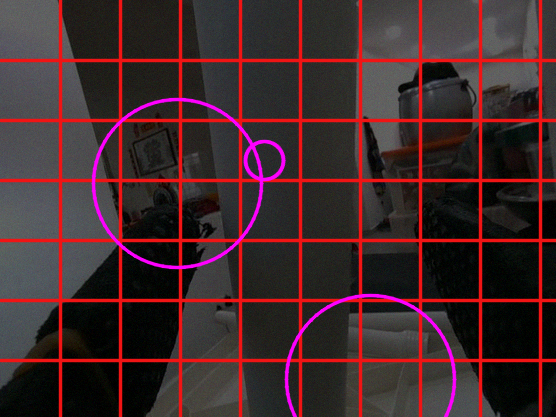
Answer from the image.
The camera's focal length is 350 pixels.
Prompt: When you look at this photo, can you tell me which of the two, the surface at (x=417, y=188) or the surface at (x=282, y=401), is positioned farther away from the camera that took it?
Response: The surface at (x=417, y=188)

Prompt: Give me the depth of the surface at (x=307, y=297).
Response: 9 cm

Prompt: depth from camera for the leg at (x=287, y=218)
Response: 9 cm

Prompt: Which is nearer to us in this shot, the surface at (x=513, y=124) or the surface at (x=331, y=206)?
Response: The surface at (x=331, y=206)

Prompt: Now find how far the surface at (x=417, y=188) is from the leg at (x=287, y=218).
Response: 107 cm

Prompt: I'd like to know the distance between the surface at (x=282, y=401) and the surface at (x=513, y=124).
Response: 115 cm

